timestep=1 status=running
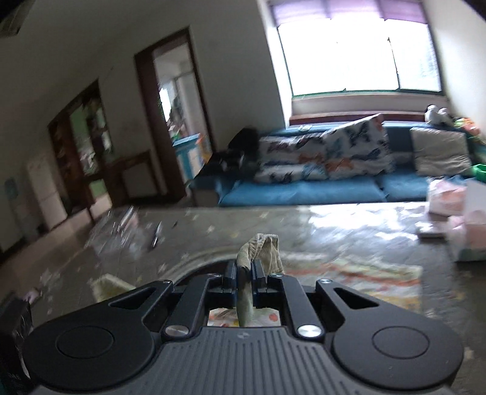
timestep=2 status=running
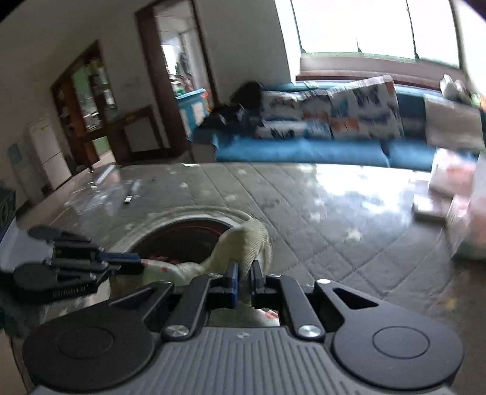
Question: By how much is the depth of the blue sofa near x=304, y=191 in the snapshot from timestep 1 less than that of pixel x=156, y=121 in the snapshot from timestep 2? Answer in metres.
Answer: 1.07 meters.

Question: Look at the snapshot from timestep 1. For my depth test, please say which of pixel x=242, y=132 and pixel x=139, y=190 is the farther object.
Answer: Pixel x=139, y=190.

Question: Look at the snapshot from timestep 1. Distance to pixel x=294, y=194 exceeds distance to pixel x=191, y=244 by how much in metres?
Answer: Approx. 0.94 meters.

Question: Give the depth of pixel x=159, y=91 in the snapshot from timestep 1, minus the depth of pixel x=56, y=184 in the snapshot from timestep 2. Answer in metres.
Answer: -0.78 meters.

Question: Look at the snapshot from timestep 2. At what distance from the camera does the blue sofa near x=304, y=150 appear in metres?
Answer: Approx. 1.39 meters.

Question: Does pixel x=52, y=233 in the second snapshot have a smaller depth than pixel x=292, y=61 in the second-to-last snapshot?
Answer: Yes.

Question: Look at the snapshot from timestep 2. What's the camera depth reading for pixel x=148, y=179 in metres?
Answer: Approx. 0.66 meters.

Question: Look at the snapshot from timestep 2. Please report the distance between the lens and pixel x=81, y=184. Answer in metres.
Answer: Approx. 0.56 meters.

